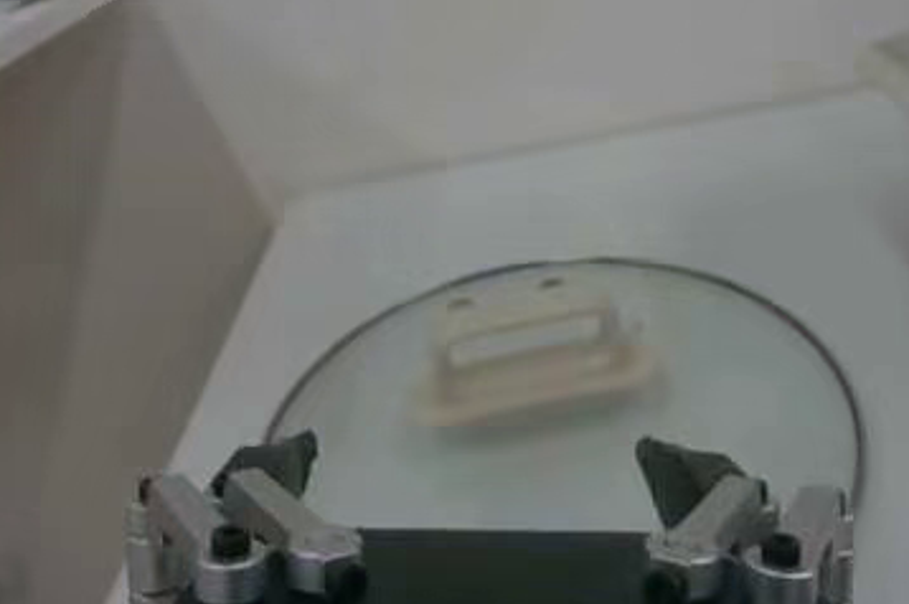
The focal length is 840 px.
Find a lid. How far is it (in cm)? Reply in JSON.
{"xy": [483, 399], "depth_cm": 37.3}
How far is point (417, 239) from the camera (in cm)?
58.0
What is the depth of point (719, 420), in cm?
37.5
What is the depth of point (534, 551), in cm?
16.0
